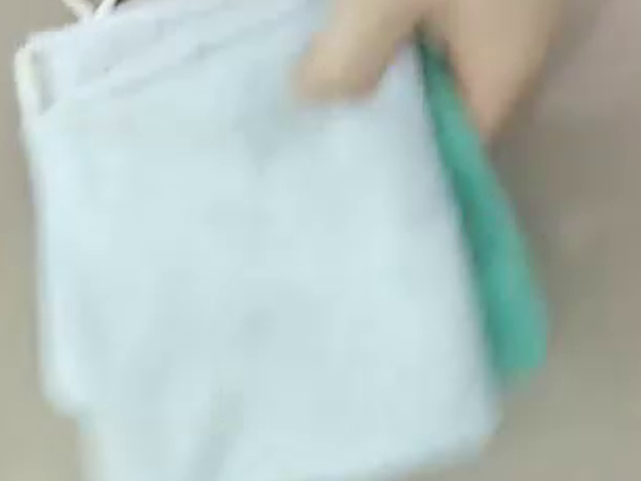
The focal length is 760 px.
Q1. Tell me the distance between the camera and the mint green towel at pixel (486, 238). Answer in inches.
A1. About 10.9 in

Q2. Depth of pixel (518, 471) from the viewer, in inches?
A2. About 12.6 in

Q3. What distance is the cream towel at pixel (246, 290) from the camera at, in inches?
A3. About 11.1 in

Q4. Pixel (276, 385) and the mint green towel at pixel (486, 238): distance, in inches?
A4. About 3.8 in

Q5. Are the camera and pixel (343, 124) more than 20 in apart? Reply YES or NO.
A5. NO

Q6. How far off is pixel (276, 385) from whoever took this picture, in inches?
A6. About 11.2 in

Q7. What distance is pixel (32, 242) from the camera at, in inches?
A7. About 13.9 in

